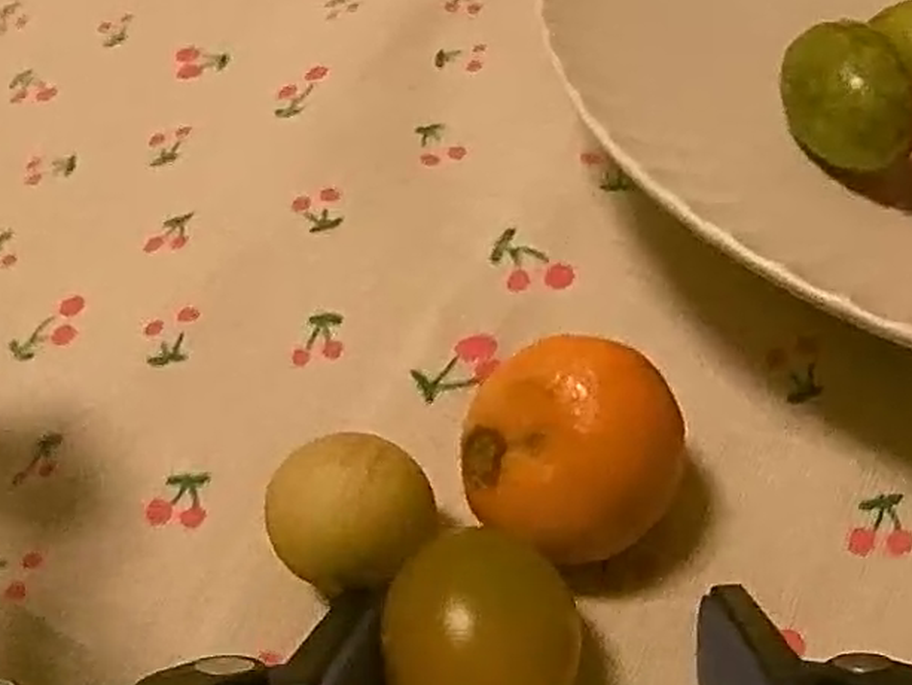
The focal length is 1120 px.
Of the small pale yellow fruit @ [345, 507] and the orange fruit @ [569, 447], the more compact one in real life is the small pale yellow fruit.
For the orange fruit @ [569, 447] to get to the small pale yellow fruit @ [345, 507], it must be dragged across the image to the left.
